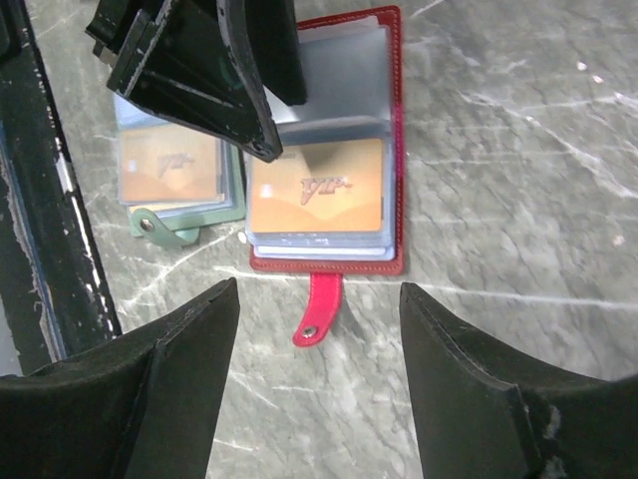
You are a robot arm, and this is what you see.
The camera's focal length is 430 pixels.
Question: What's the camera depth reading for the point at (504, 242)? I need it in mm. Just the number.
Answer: 240

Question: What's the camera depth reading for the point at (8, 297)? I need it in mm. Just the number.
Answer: 395

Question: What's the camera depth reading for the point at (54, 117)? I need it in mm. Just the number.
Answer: 373

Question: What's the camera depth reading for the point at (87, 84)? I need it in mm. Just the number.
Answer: 354

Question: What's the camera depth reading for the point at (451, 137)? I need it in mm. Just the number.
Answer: 248

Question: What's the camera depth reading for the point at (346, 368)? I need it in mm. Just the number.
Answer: 280

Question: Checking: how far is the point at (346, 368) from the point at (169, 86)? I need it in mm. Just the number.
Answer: 194

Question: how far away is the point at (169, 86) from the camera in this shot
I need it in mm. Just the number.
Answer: 202

